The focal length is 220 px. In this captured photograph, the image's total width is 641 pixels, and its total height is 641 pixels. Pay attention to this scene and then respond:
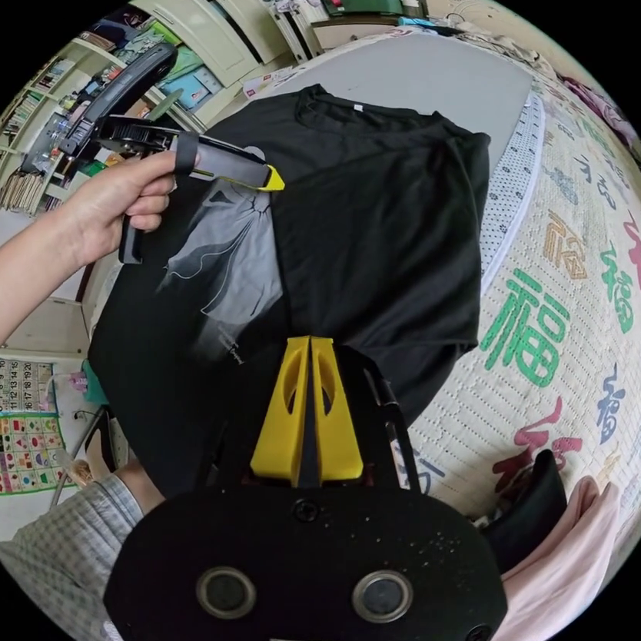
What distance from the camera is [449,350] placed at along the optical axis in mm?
153

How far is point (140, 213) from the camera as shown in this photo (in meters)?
0.151

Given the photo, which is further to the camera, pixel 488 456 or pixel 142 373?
pixel 142 373

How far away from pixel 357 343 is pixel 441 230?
0.398 feet

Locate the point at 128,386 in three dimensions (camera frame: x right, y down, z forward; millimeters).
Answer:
(-300, 95, 246)

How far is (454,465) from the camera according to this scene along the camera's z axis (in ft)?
0.454

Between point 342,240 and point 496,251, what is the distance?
14.4 cm

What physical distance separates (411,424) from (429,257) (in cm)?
13.6

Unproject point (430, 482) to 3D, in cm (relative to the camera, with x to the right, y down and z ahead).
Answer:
(9.8, 13.6, 14.0)

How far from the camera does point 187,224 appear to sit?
25.5 cm

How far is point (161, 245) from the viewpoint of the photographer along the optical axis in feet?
0.874

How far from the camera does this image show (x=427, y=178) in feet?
0.571

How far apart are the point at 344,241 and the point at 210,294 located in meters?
0.150

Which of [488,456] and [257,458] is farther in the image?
[488,456]

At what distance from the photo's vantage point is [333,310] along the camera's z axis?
6.97 inches

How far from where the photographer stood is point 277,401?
7.6 cm

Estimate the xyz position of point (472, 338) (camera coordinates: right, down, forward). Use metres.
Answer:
(0.122, 0.012, 0.150)

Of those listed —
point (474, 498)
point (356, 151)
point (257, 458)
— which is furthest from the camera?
point (356, 151)

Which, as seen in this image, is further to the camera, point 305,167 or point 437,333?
point 305,167

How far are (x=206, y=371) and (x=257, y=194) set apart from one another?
0.683ft

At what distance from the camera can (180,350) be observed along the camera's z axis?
8.71 inches

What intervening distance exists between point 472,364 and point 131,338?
0.433m

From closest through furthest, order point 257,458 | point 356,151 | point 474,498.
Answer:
point 257,458 → point 474,498 → point 356,151
